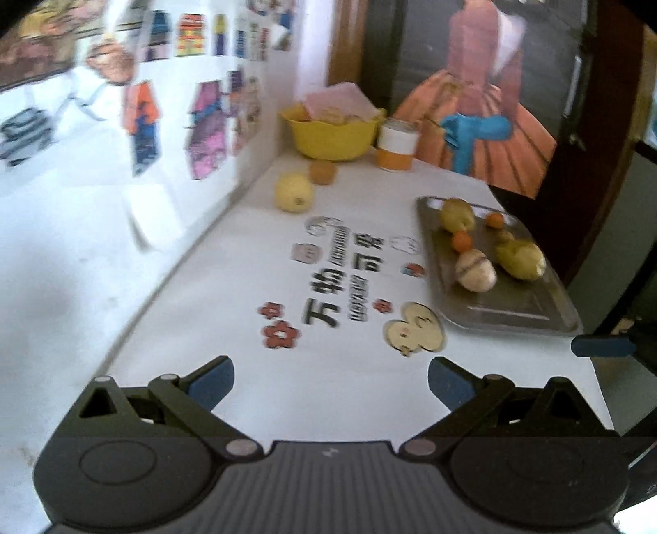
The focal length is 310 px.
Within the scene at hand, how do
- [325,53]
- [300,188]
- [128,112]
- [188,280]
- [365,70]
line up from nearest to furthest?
[128,112]
[188,280]
[300,188]
[325,53]
[365,70]

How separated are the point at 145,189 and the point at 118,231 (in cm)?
4.5

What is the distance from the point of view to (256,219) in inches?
15.50

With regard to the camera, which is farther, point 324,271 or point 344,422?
point 324,271

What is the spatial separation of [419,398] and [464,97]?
2.961ft

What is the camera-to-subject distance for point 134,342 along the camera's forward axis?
0.219 metres

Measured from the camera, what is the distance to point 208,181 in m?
0.315

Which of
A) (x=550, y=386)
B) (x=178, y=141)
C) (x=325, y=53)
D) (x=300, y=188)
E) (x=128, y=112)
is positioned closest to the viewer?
(x=550, y=386)

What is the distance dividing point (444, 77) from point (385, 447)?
97.9 cm

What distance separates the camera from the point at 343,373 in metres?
0.233

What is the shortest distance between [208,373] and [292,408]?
0.363 ft

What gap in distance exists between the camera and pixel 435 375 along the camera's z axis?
5.03 inches

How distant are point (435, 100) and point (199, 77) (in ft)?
2.570

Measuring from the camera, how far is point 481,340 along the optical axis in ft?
0.894

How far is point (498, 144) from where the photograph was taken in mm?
806

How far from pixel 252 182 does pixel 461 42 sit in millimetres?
759

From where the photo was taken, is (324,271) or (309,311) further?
(324,271)

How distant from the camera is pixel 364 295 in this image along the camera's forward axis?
0.304 metres

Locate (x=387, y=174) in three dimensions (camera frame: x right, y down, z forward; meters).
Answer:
(0.113, -0.221, 0.577)

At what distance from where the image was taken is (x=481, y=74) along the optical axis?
67.0 cm

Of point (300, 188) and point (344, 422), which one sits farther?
point (300, 188)

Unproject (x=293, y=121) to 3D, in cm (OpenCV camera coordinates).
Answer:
(-7.0, -31.2, 51.8)

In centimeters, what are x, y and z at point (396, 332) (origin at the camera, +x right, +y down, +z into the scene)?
(6.0, 4.3, 27.2)
